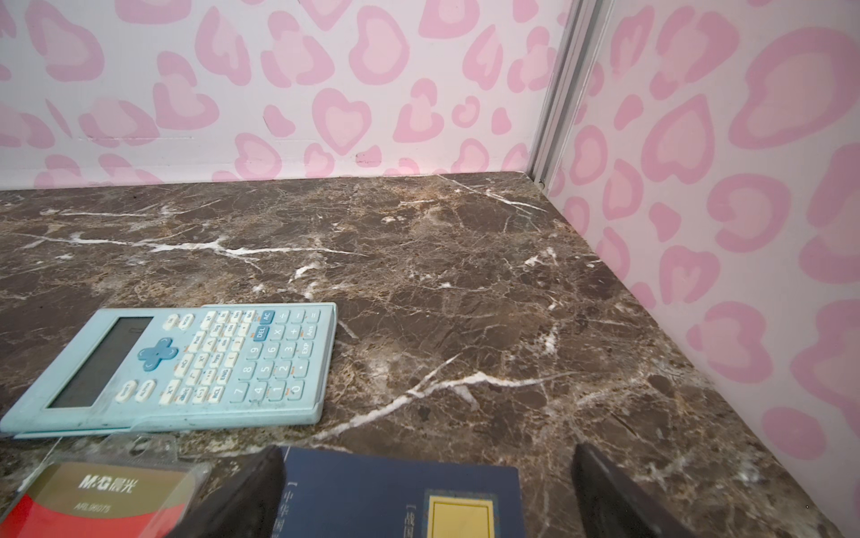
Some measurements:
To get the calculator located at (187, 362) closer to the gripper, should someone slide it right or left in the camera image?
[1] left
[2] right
[2] right
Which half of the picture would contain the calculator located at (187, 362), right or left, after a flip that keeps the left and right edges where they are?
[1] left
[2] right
[1] left
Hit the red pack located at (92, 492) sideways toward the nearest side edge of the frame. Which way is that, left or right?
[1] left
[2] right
[1] left
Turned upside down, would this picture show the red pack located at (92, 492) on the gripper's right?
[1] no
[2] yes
[2] yes
